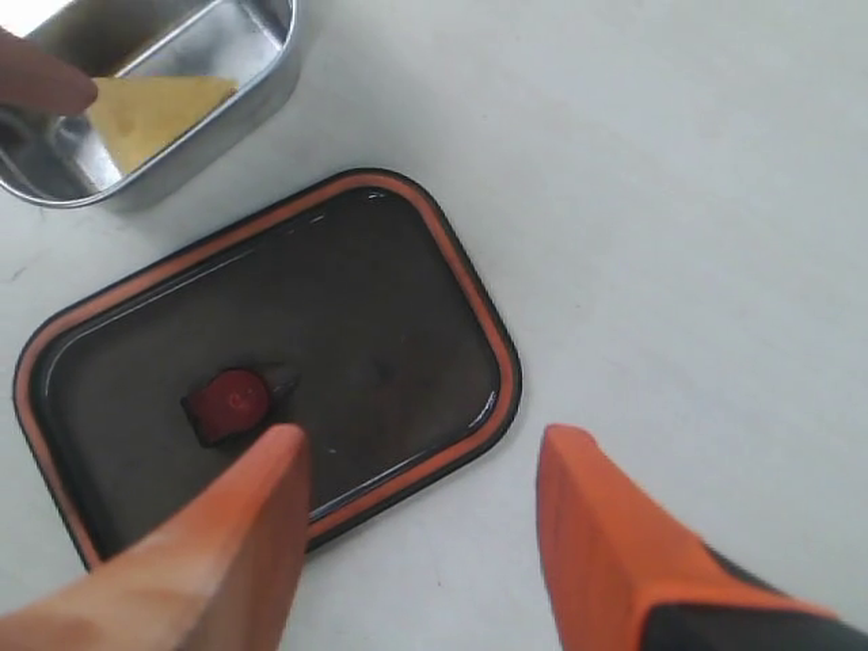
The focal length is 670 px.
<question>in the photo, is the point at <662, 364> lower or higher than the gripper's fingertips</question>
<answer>higher</answer>
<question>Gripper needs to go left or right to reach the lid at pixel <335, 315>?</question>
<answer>left</answer>
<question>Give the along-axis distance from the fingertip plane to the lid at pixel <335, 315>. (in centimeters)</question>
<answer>approx. 20.5 centimeters</answer>
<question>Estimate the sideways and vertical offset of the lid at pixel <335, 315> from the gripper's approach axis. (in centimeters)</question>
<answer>left by 4.5 centimeters and down by 5.2 centimeters</answer>
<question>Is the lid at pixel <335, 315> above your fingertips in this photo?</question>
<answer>yes</answer>
